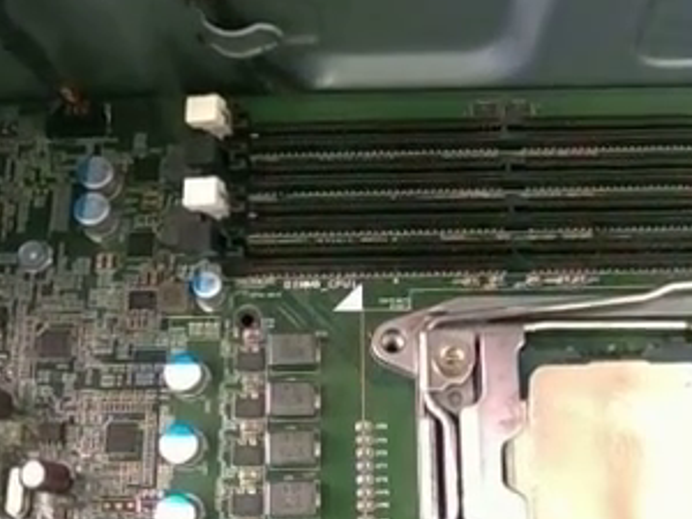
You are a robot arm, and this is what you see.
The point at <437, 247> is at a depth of 0.21 meters.
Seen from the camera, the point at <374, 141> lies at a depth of 0.21 meters.
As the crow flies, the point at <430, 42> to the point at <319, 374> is 0.08 meters.
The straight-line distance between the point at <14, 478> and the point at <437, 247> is 0.10 meters.
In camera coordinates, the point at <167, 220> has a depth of 0.21 meters.
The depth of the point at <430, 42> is 0.21 meters.
